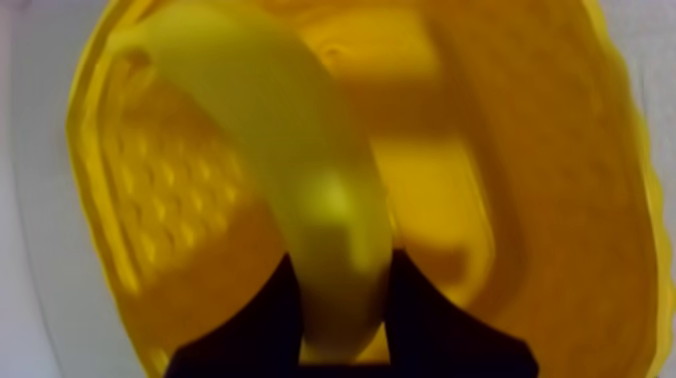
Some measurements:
[request] Find the depth of the yellow basket at (548, 151). Tell me briefly.
[reply] Approximately 0.197m.
[request] Find the depth of point (444, 19). Tell me briefly.
[reply] Maybe 0.197m.
[request] What distance separates point (616, 110) from the camera? Tell me briefly.
[reply] It's about 0.184m away.
[request] If you stretched a string from point (86, 207) straight to point (616, 110), how long would it be? Tell me briefly.
[reply] Estimated: 0.382m.
[request] Estimate the real-world distance between the yellow basket at (548, 151) and point (67, 172). Tell me briefly.
[reply] Estimated: 0.356m.
